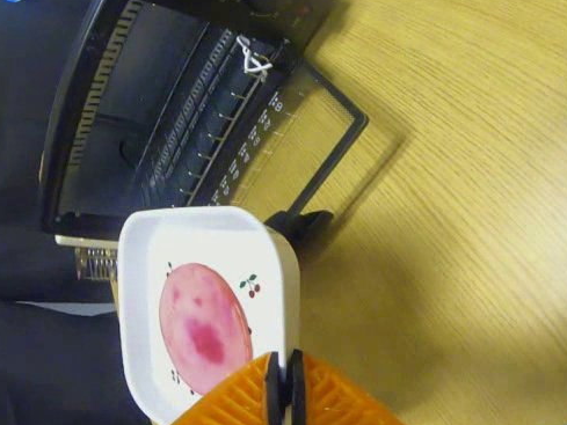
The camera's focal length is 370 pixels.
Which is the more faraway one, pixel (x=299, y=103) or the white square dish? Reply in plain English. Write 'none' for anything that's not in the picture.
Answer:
Ranking pixel (x=299, y=103) and the white square dish by depth, the farther comes out as pixel (x=299, y=103).
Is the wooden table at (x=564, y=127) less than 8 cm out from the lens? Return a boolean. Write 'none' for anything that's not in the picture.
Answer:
false
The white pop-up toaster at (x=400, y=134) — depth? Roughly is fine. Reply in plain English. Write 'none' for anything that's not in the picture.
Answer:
none
